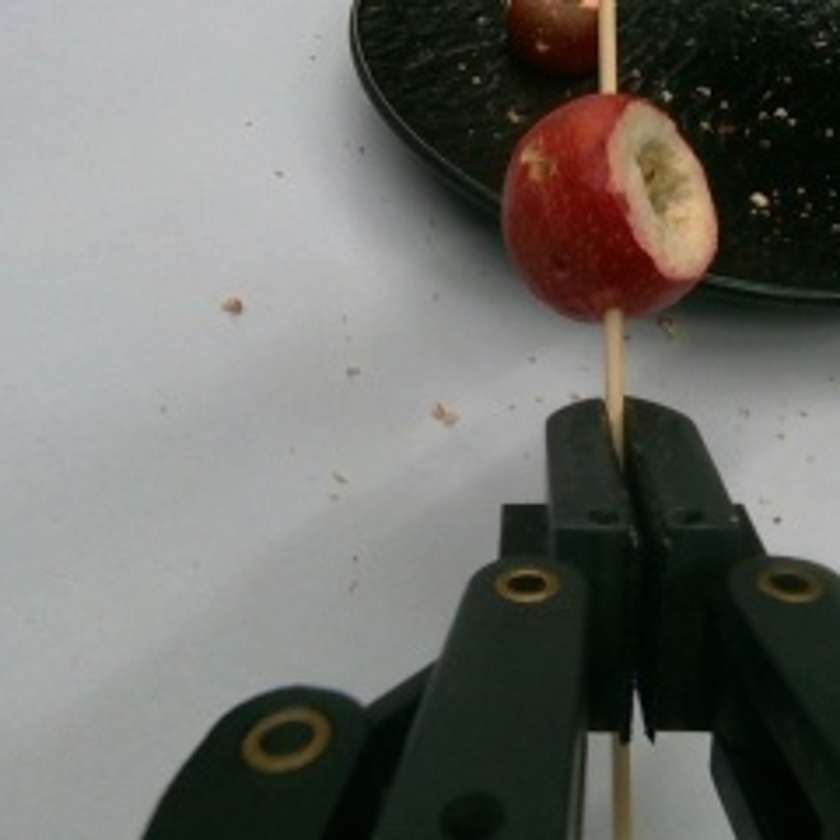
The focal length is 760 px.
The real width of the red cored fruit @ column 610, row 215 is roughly 24 mm.
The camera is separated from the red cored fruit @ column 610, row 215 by 82 mm.
